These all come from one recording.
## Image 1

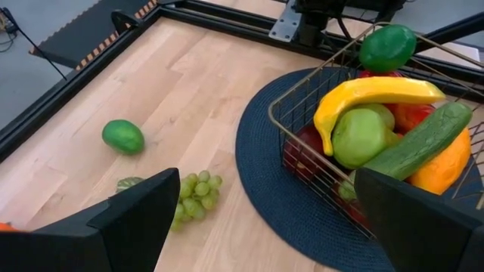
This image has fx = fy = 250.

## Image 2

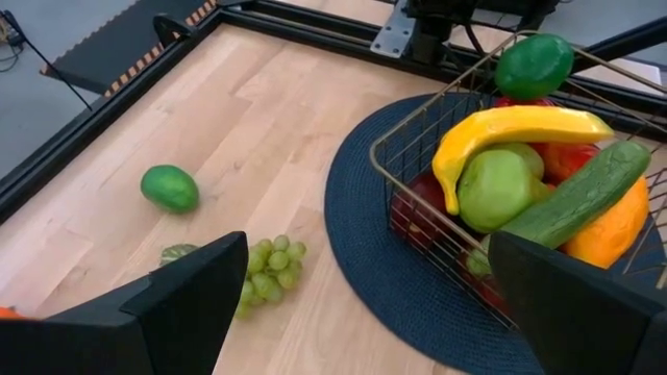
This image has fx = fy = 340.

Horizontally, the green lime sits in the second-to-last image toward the left.
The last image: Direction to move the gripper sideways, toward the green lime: left.
